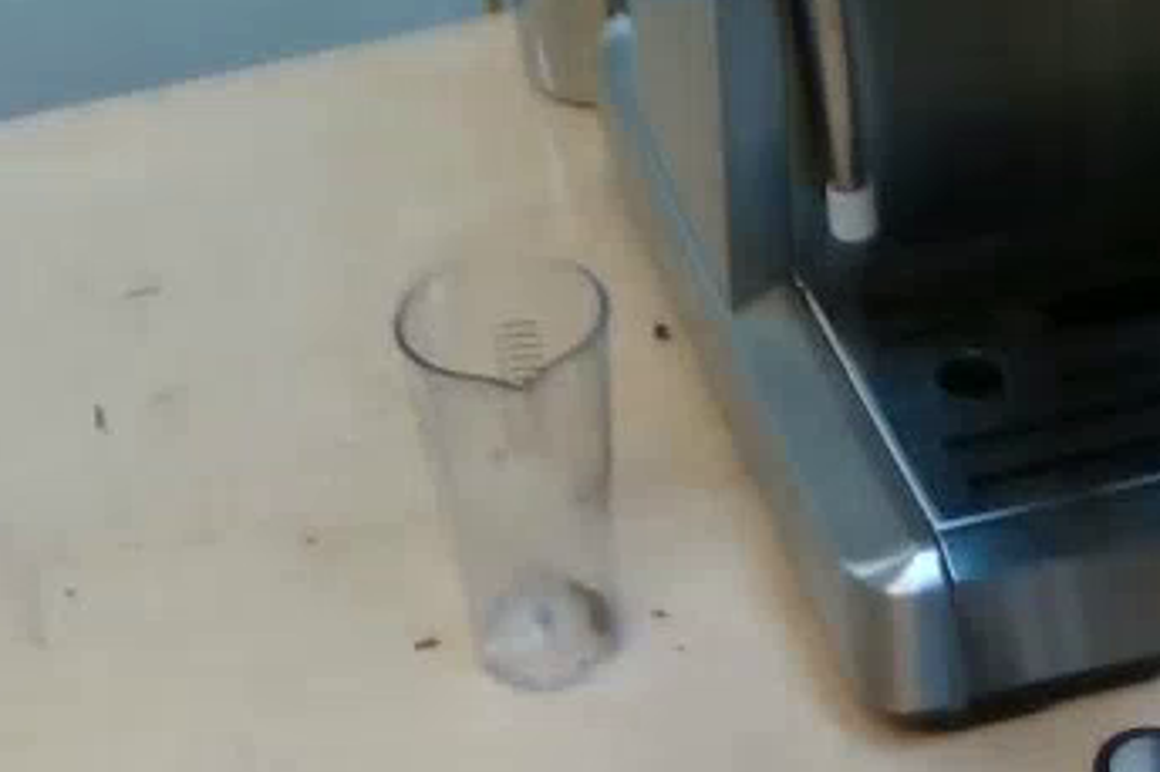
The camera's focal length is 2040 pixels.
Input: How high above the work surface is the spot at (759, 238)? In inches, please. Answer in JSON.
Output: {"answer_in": 2.7}
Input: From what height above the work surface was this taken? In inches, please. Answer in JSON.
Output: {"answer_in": 15.7}
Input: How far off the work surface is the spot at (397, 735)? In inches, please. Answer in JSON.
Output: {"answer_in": 0.0}
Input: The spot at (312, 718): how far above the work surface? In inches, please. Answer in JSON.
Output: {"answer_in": 0.0}
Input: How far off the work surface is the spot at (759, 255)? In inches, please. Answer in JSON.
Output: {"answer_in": 2.5}
